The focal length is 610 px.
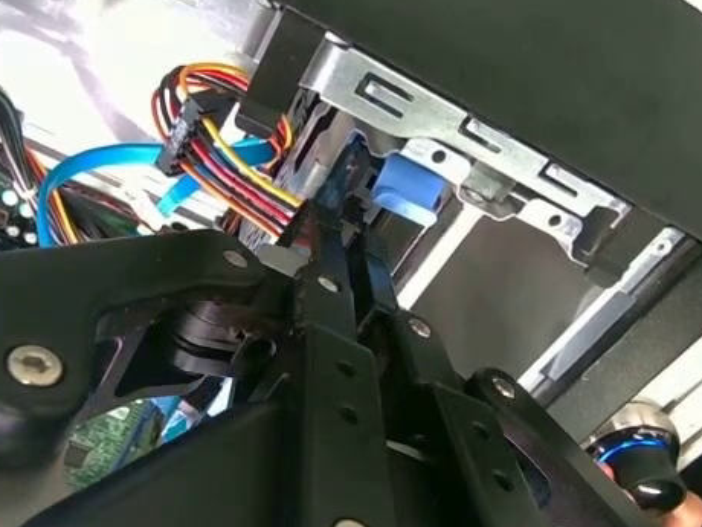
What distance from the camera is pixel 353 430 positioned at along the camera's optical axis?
0.078 meters

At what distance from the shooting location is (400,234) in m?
0.163

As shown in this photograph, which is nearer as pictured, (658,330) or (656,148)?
(656,148)

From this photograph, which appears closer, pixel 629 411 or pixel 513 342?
pixel 513 342

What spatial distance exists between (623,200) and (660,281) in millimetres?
26

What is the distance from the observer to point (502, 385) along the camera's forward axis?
122 mm

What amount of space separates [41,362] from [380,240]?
0.104m

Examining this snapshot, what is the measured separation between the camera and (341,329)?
105mm

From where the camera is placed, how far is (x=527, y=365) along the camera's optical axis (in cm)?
17.8

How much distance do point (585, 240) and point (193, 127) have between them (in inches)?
4.06

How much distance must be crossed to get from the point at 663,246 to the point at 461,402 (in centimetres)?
8.4

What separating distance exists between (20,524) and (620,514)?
8.6 cm

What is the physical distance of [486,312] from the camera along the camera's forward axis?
24.2cm

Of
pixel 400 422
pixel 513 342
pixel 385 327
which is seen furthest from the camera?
pixel 513 342

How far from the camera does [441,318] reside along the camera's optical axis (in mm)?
278

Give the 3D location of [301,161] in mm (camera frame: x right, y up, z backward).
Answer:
(-16, 33, -197)

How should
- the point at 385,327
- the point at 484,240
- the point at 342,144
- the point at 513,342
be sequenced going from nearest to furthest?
the point at 385,327 < the point at 342,144 < the point at 513,342 < the point at 484,240

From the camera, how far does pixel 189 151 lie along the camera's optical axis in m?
0.153

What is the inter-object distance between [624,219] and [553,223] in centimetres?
1.7

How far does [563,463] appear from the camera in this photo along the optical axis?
10.6 centimetres

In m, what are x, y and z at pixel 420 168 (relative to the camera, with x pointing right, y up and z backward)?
(0.017, 0.023, -0.151)

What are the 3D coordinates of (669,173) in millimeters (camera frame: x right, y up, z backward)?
(69, 19, -138)

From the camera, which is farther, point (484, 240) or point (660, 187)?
point (484, 240)
